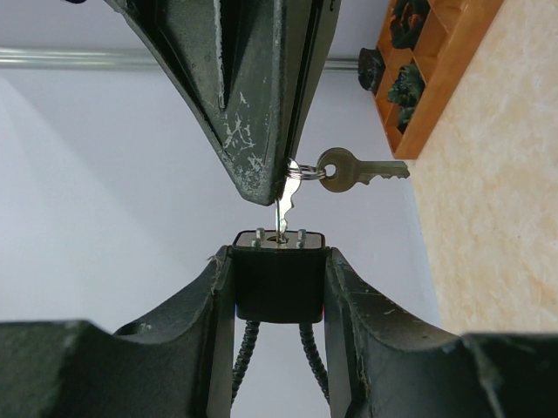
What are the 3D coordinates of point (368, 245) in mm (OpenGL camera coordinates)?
(177, -72, -746)

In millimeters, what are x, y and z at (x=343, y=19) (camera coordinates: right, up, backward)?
(140, 410, -808)

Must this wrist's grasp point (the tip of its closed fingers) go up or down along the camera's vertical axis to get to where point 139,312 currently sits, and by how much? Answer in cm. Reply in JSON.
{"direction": "down", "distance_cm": 16.3}

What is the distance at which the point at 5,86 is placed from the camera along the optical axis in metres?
0.83

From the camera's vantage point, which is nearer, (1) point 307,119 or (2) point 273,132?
(2) point 273,132

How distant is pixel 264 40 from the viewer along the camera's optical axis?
110mm

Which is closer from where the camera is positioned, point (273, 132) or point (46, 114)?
point (273, 132)

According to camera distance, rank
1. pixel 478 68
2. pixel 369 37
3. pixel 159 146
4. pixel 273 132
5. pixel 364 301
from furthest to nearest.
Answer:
pixel 369 37
pixel 159 146
pixel 478 68
pixel 273 132
pixel 364 301

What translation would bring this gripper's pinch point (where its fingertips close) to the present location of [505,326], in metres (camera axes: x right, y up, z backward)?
(0.305, -0.139, -0.353)

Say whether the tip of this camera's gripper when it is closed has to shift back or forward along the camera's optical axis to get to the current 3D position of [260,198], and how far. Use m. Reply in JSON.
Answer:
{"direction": "back", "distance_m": 0.024}

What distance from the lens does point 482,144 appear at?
542 mm

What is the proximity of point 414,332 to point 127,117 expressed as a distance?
854mm

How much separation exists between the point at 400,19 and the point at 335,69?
26.6cm

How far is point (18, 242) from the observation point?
695 mm

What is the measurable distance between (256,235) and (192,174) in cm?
66.2

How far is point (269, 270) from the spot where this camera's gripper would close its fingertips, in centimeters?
2.0

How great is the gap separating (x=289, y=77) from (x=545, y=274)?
1.512ft

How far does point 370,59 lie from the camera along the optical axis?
0.80 metres

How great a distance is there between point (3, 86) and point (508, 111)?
980mm

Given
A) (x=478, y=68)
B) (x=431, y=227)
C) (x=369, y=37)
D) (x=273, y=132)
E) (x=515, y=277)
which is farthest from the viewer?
(x=369, y=37)

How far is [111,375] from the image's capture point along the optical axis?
4.2 centimetres

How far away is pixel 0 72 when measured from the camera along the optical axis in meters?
0.84

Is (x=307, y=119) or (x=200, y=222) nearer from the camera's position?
(x=200, y=222)

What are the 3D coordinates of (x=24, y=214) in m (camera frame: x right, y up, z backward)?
(-0.484, -0.011, -0.716)

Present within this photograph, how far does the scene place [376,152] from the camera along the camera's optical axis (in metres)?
0.82

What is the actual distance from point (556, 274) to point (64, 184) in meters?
0.82

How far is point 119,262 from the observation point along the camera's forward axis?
69.7 centimetres
